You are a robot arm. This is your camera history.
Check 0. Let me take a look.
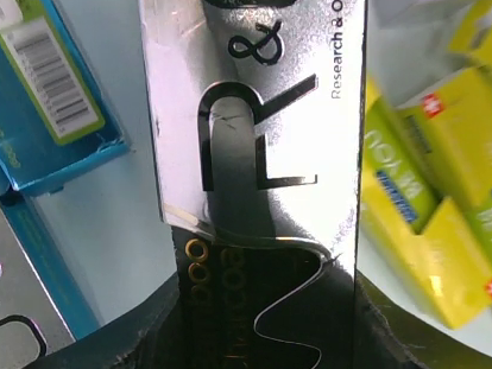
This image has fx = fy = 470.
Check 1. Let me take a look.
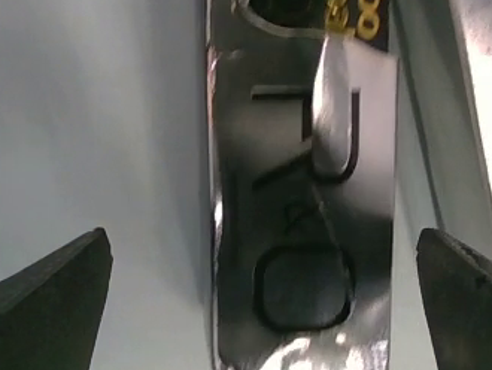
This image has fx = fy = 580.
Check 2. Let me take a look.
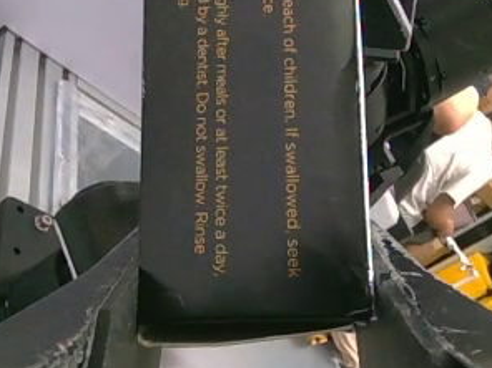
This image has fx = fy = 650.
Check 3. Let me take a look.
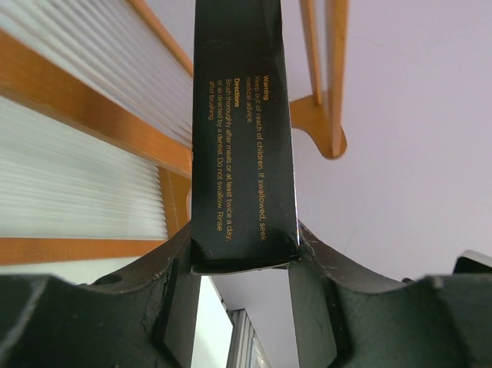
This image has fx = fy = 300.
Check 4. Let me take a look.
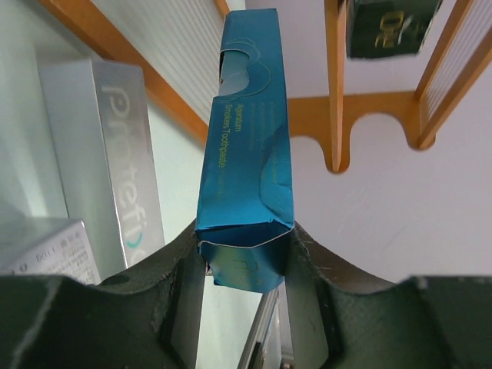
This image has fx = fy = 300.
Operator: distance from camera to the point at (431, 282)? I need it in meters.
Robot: 0.034 m
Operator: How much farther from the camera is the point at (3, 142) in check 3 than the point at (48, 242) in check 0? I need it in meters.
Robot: 0.036 m
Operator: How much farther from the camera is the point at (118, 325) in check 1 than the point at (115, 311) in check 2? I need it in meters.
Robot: 0.090 m
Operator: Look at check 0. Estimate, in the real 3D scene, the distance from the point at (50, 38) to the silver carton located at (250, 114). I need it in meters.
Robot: 0.122 m
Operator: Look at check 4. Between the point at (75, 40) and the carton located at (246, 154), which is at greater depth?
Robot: the point at (75, 40)
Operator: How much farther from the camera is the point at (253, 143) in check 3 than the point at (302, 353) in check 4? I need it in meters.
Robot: 0.028 m
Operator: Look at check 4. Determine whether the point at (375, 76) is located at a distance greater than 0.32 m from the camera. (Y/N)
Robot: Y
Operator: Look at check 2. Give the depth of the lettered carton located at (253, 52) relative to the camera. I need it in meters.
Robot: 0.117 m
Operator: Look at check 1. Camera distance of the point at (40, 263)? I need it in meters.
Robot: 0.123 m
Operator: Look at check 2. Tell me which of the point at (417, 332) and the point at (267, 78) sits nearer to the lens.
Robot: the point at (417, 332)
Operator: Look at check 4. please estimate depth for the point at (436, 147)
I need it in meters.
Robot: 0.580 m
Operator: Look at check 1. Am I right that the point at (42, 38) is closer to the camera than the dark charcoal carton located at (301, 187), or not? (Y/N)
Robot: N
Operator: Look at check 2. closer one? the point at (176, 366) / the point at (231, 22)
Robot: the point at (231, 22)
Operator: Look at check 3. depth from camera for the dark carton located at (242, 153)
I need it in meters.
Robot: 0.115 m
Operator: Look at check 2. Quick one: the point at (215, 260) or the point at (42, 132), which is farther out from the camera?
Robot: the point at (42, 132)
